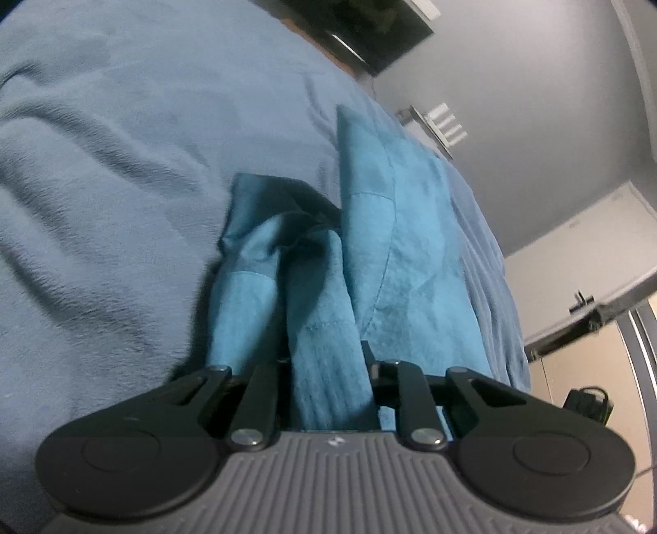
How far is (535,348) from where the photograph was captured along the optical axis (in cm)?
157.5

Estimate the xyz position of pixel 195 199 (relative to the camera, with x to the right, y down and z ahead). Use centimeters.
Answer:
(-11.0, -5.9, 21.6)

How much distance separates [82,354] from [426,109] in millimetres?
2031

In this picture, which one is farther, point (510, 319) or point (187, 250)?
point (510, 319)

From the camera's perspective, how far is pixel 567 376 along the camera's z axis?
130.7 centimetres

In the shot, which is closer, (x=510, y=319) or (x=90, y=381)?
(x=90, y=381)

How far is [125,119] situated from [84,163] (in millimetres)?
71

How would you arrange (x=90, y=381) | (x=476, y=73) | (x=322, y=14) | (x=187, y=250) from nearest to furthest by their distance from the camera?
(x=90, y=381) → (x=187, y=250) → (x=322, y=14) → (x=476, y=73)

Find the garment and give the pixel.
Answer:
(391, 230)

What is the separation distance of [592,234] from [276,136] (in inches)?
116.30

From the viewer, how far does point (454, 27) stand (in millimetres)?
1247

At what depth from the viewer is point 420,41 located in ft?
4.11

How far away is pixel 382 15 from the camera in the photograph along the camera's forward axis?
1.15 meters

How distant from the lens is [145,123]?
19.9 cm

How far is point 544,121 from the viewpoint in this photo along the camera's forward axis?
1.61 m

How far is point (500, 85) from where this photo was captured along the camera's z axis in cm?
148.4

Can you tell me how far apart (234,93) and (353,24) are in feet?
4.63

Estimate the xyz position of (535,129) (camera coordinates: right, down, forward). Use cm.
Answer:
(145.5, -105.9, 167.3)
